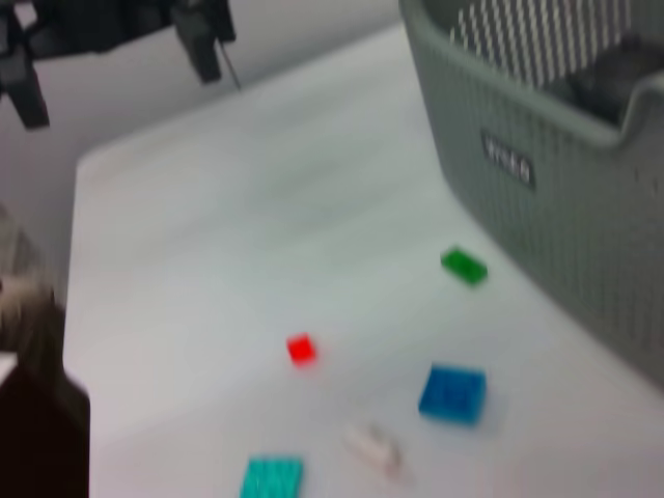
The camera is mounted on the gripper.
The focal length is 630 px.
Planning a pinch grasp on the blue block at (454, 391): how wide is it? ~1.3 inches
